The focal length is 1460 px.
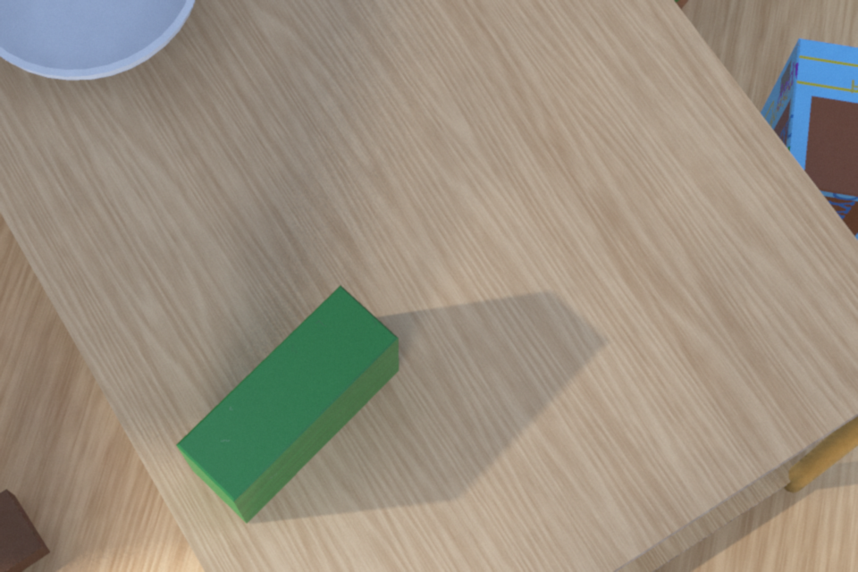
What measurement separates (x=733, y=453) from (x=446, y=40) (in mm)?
200

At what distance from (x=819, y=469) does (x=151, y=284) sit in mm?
349

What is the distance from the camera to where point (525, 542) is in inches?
20.70

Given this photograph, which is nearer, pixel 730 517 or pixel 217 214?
pixel 217 214

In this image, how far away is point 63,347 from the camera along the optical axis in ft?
2.592

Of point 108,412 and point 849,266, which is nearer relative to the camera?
point 849,266

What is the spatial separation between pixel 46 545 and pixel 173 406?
0.828 ft

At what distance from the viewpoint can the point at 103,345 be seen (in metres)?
0.548

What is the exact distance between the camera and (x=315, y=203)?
22.36 inches

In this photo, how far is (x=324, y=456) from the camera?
53.5 centimetres

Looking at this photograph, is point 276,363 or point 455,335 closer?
point 276,363

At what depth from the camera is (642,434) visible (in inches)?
21.23

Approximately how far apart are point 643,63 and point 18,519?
39.2cm

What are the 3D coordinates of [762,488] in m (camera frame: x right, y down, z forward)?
(0.173, 0.105, 0.754)

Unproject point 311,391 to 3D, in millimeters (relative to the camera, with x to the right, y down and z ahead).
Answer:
(-40, 36, 498)

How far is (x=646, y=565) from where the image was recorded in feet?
2.429

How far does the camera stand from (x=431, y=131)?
57.9 centimetres

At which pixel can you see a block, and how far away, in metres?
[292,404], 0.497 metres
